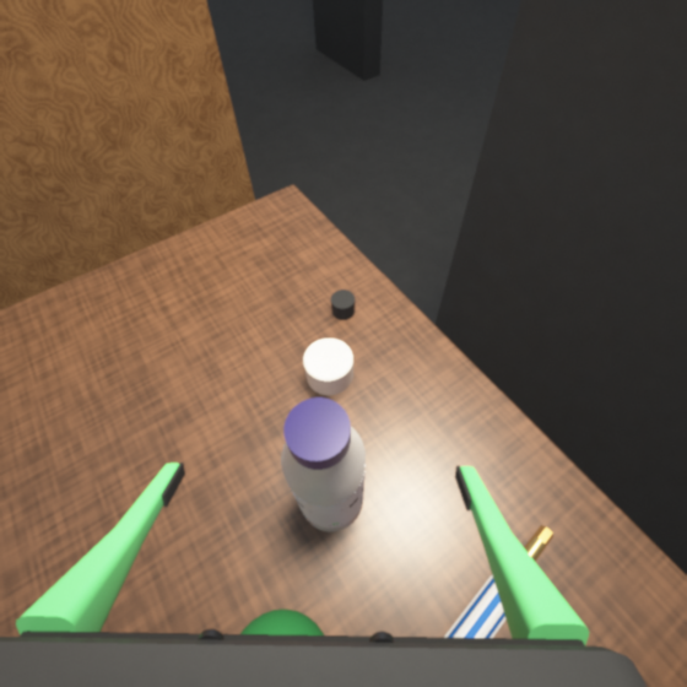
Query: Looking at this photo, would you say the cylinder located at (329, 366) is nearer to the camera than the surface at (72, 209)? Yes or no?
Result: yes
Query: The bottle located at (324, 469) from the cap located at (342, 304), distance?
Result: 0.202 m
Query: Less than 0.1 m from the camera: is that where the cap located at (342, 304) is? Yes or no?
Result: no
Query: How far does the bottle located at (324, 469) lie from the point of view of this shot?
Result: 0.188 m
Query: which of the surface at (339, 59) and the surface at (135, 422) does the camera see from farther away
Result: the surface at (339, 59)
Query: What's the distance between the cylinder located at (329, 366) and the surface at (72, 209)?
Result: 0.456 m
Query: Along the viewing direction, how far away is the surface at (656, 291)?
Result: 0.548 m
